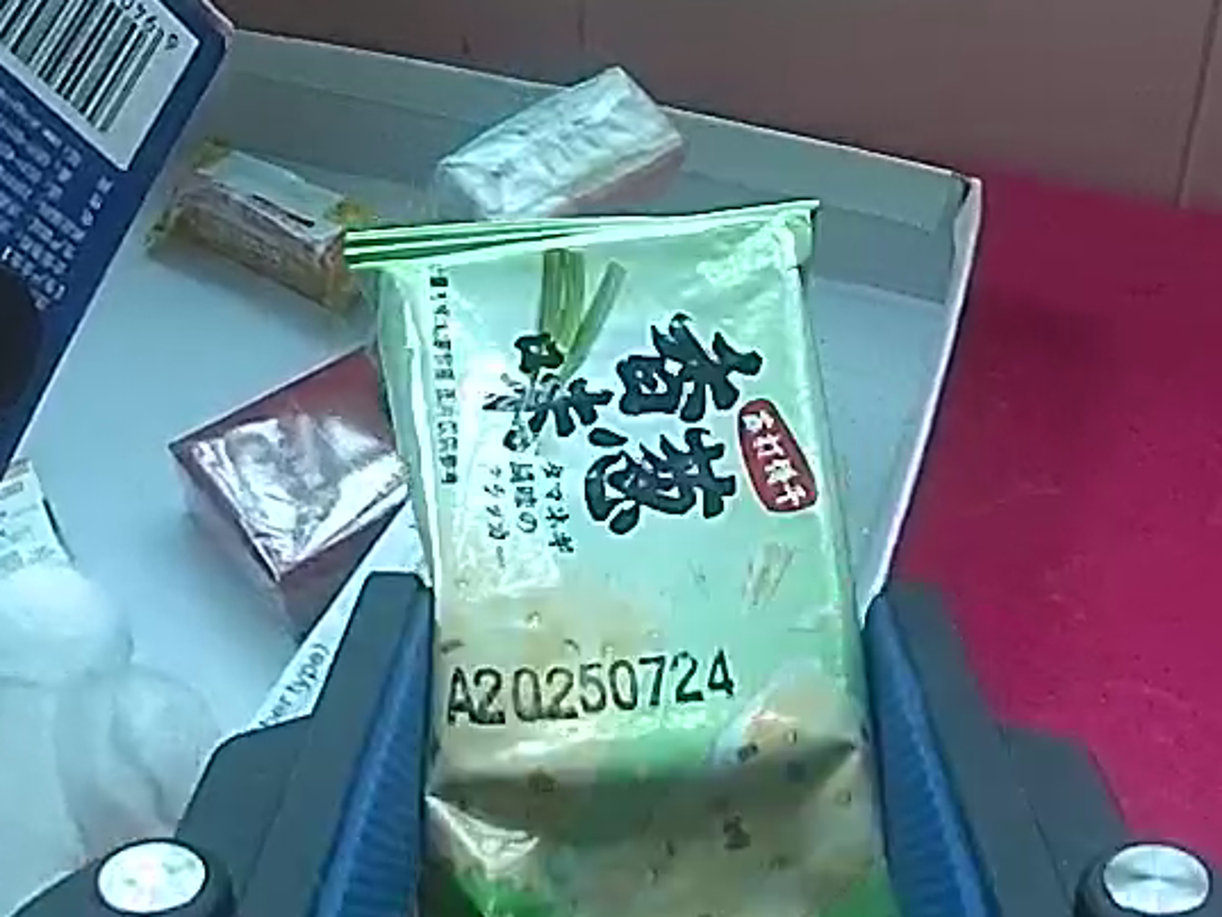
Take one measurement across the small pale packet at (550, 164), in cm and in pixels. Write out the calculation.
Physical span: about 5.3 cm
Edge pixels: (432, 211), (673, 116)
Apparent span = sqrt((673 - 432)^2 + (211 - 116)^2) = 259 px
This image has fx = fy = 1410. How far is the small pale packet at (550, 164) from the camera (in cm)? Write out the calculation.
Distance = focal length * physical span / apparent span = 1410 * 5.3 / 259 = 28.9 cm
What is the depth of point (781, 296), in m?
0.139
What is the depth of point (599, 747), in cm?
11.0
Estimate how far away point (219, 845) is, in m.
0.085
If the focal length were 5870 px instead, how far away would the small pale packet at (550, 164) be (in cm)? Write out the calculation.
Distance = focal length * physical span / apparent span = 5870 * 5.3 / 259 = 120.1 cm
